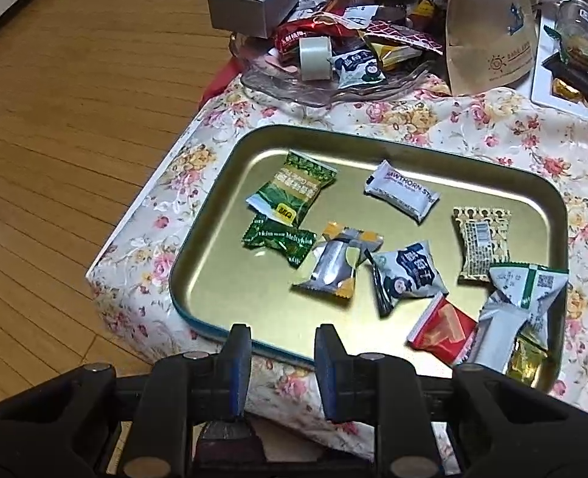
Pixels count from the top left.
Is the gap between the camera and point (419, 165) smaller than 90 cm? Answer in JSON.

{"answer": true}

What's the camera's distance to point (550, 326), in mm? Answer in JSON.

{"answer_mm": 302}

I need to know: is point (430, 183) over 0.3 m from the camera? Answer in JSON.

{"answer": true}

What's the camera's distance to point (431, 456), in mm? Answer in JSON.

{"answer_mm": 64}

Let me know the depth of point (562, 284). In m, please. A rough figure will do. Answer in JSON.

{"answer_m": 0.29}

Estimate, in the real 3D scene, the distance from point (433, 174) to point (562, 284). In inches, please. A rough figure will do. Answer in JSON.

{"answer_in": 6}

